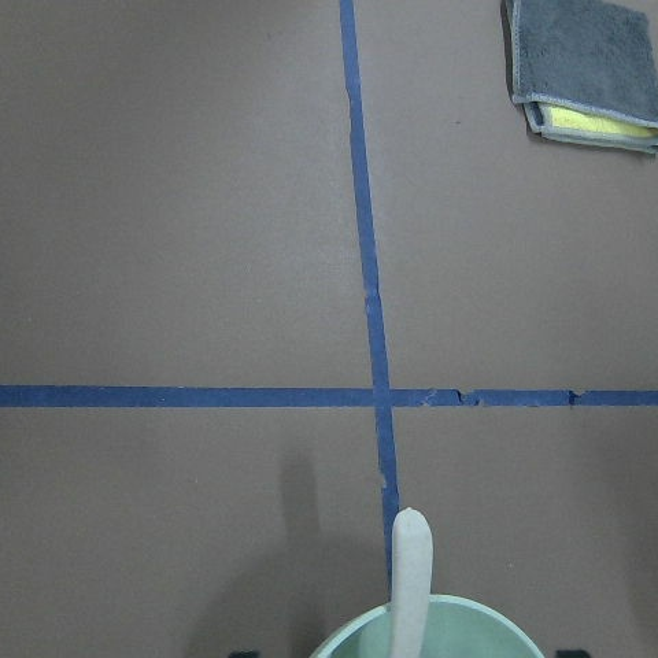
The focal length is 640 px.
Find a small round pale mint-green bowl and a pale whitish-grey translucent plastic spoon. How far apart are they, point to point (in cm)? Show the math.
Small round pale mint-green bowl: pixel (464, 629), depth ≈ 28.2 cm
Pale whitish-grey translucent plastic spoon: pixel (411, 535), depth ≈ 25.5 cm
Difference across the image ≈ 5.7 cm
Depth difference = 28.2 - 25.5 = 2.7 cm
Straight-line distance = √(difference across the image² + depth difference²) = √(5.7² + 2.7²) = 6.3 cm
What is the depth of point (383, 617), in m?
0.259
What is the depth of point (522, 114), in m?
0.444
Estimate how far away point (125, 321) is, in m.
0.308
